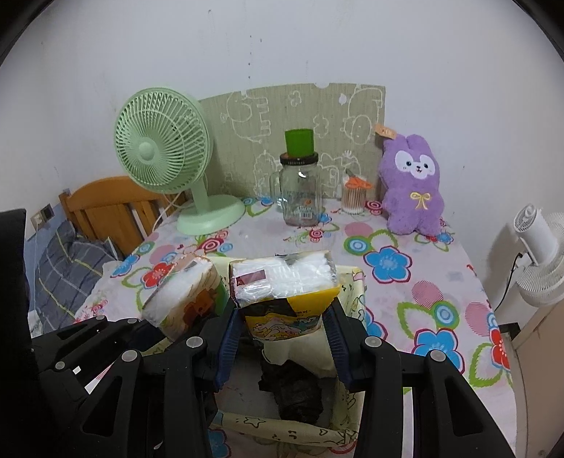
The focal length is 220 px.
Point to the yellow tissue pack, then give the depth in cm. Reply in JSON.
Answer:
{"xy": [285, 291], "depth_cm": 9.1}

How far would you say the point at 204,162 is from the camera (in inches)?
14.43

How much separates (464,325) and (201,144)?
490mm

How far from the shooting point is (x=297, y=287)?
0.302 ft

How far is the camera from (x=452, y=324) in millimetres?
213

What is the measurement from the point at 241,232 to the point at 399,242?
31.3cm

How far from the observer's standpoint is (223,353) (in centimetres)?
7.1

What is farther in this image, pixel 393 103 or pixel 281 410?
pixel 393 103

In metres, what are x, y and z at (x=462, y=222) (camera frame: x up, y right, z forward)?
(0.028, 0.512, 0.483)

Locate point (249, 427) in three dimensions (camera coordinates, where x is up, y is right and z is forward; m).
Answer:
(-0.114, -0.020, 0.090)

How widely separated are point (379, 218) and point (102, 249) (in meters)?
1.053

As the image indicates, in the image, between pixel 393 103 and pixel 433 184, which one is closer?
pixel 433 184

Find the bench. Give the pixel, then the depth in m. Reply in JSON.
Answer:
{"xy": [411, 285], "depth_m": 0.286}

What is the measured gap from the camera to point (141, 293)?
0.324 meters

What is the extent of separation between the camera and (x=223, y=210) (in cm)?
49.9

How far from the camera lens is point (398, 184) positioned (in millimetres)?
383

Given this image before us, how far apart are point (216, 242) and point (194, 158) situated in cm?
17.2

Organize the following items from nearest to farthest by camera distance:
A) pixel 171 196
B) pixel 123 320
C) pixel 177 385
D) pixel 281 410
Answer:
pixel 177 385, pixel 123 320, pixel 281 410, pixel 171 196

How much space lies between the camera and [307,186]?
400 mm
